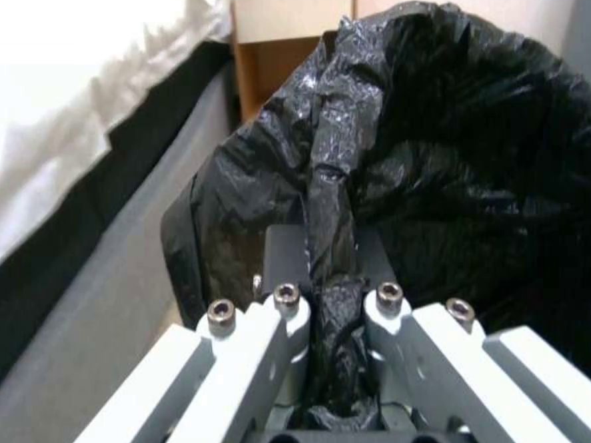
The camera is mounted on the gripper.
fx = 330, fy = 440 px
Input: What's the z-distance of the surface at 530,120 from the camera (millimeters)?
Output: about 172 mm
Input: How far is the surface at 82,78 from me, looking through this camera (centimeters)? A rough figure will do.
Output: about 39 cm
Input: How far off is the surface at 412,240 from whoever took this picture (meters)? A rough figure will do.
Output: about 0.19 m
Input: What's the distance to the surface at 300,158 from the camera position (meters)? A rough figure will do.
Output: about 0.13 m
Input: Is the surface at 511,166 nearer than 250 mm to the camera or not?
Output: yes
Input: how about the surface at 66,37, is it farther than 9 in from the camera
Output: yes
